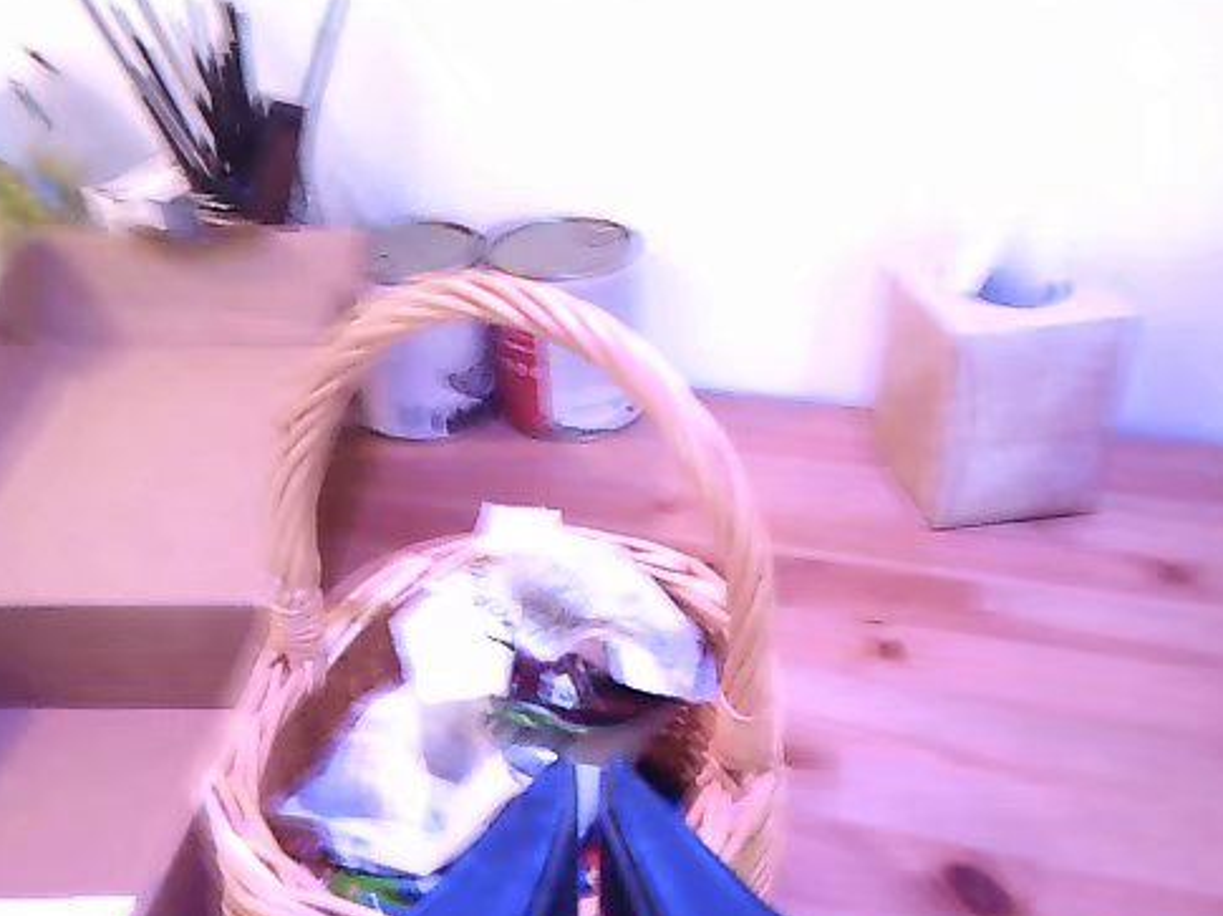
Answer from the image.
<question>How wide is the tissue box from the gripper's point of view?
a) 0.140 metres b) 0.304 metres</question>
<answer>a</answer>
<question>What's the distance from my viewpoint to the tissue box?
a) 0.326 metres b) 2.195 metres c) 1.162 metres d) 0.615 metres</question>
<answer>d</answer>
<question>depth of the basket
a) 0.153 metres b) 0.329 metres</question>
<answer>b</answer>
